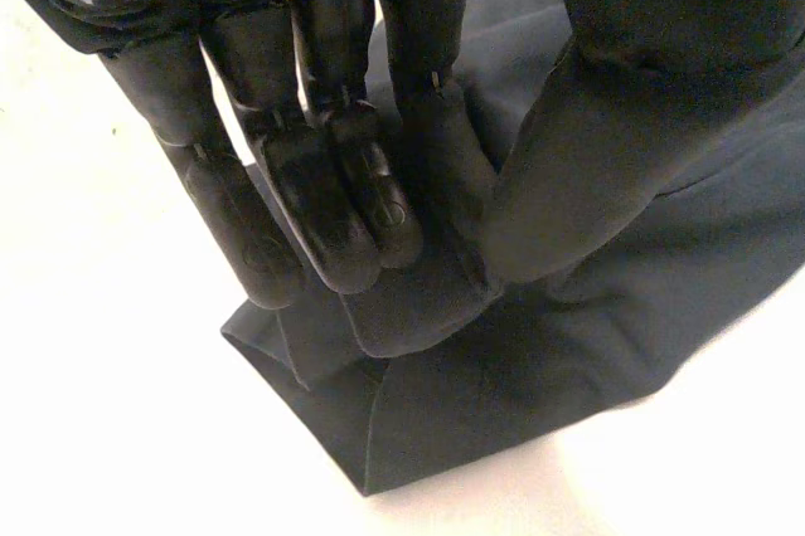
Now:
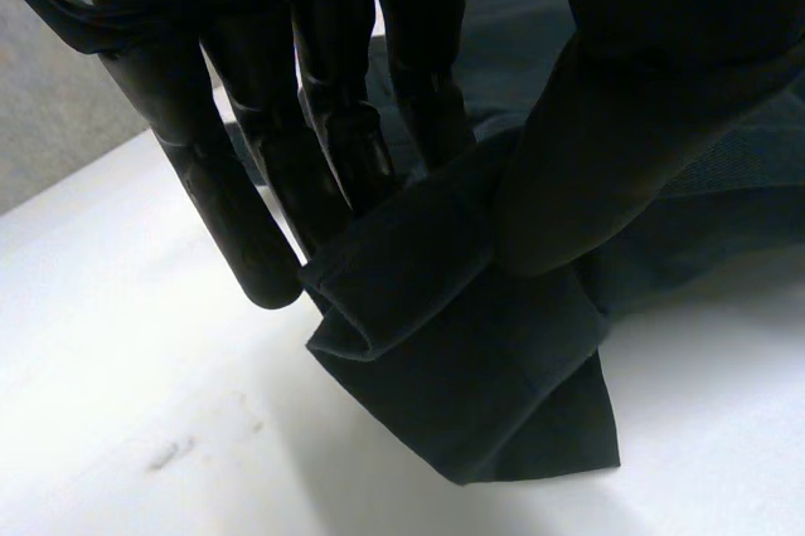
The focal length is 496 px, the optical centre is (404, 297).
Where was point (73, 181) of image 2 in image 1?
[87, 279]
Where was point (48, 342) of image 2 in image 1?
[33, 516]
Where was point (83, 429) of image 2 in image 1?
out of view
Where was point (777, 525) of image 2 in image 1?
out of view
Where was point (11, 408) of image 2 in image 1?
out of view
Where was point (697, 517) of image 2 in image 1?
out of view
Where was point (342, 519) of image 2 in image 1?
out of view
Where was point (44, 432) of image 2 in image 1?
out of view
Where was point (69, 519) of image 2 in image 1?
out of view
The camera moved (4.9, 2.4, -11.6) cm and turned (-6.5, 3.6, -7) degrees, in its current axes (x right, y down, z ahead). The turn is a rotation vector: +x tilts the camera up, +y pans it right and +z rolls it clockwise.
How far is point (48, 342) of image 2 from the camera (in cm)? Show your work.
Same point in image 1: (33, 516)
Lens distortion: small
Corrected for the turn = (33, 516) rotated by (6.5, -3.6, 7) degrees = (-24, 413)
Shift in x = -24 - 48 = -72 px
Pixels from centre = -24 - 404 = -428 px
Depth = (focal length * move right - pixels from centre * move ahead) / shift = (496 * 4.9 - (-428) * (-11.6)) / (-72) = (2430.4 - 4964.8) / (-72) = -2534.4 / (-72) = 35.2 cm
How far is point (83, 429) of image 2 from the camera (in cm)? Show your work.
Same point in image 1: out of view, so can't triangulate
Estimated depth ≈ 27.9 cm
